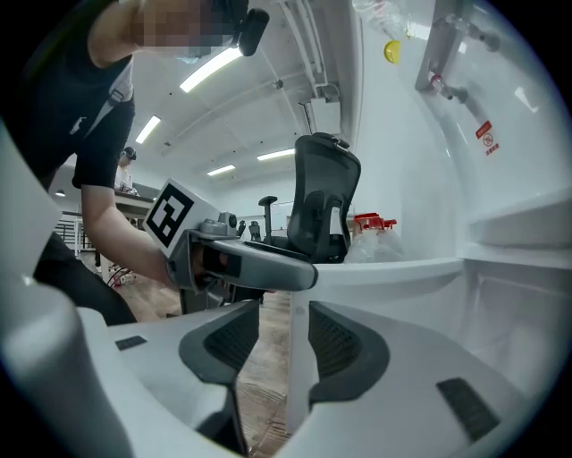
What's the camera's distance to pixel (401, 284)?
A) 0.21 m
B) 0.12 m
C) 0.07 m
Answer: B
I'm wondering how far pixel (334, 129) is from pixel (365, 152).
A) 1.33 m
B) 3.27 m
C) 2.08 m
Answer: A
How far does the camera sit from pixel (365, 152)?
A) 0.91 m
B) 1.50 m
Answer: B
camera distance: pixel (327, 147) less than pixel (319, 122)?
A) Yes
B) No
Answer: A
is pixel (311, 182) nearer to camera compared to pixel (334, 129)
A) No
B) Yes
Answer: B
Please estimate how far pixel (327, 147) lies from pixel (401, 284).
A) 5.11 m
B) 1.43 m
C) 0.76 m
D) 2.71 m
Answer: C
